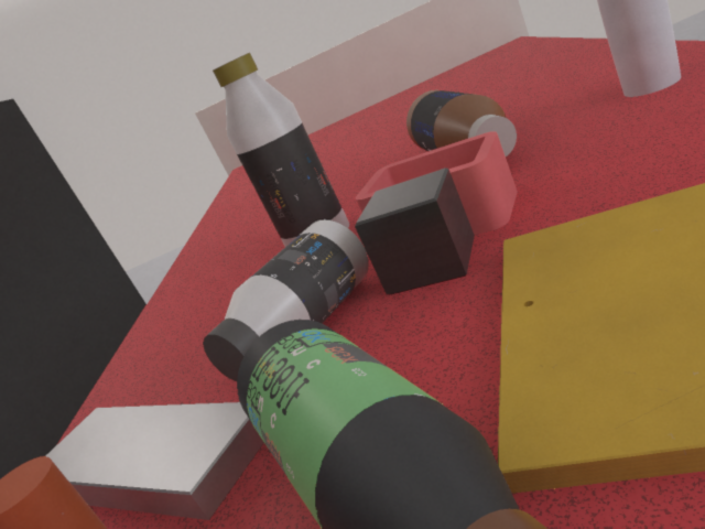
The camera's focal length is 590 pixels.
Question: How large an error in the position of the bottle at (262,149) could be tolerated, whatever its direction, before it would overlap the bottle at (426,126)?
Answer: 8.6 centimetres

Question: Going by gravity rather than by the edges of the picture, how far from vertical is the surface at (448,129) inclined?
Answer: 28°

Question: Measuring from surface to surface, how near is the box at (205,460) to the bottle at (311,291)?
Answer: 2.1 centimetres

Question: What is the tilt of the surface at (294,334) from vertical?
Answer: 77°

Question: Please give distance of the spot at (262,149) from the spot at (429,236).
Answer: 16.9 centimetres

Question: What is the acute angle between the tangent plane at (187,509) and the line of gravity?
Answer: 0°

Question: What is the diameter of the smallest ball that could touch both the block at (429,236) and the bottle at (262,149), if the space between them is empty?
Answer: 9.7 centimetres

